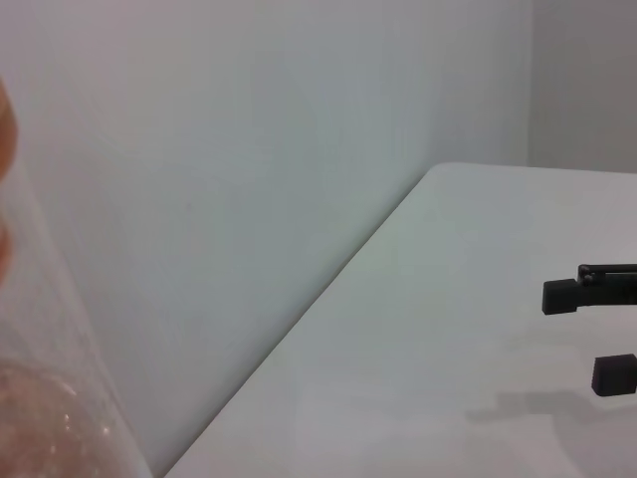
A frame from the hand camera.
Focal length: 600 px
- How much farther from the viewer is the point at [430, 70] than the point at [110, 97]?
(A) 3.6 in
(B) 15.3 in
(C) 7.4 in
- B
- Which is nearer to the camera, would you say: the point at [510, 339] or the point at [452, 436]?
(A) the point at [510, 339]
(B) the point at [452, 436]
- B
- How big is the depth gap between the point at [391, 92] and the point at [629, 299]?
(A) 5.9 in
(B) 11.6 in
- B
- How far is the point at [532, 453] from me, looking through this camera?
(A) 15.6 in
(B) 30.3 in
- A
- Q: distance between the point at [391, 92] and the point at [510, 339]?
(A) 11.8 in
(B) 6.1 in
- A
